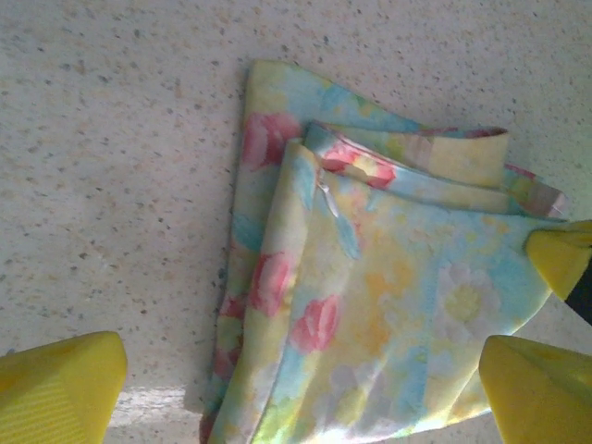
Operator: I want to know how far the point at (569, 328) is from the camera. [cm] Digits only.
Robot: 34.2
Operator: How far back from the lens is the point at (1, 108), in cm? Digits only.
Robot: 14.2
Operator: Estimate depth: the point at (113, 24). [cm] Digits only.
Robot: 15.6
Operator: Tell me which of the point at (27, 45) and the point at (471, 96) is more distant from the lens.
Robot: point at (471, 96)
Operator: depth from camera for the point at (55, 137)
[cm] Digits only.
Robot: 15.1
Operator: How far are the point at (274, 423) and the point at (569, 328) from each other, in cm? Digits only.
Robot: 32.3
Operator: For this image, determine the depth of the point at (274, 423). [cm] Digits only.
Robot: 17.1
